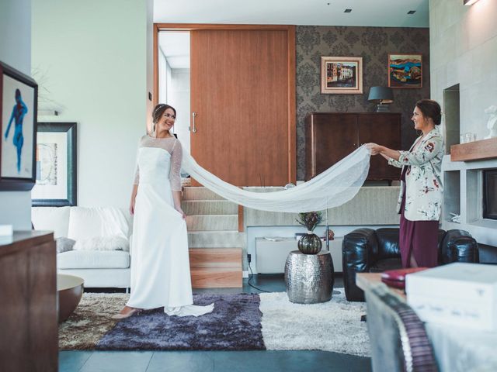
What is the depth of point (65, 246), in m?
4.695
